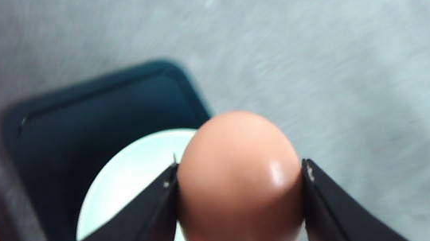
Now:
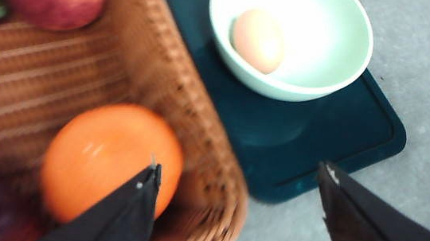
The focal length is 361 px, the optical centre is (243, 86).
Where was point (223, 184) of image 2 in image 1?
out of view
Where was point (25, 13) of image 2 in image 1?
out of view
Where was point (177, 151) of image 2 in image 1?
out of view
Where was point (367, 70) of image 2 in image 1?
hidden
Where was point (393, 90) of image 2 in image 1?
hidden
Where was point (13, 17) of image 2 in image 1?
out of view
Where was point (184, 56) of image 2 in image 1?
out of view
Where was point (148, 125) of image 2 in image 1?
out of view
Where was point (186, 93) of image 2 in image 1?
out of view
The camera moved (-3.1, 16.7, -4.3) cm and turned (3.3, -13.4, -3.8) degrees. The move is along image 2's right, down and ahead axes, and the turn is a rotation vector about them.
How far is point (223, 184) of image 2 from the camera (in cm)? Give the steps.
Same point in image 1: out of view, so can't triangulate
Depth by eye ≈ 21.4 cm
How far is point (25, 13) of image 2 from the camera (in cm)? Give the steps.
Same point in image 1: out of view, so can't triangulate
Depth by eye ≈ 25.6 cm
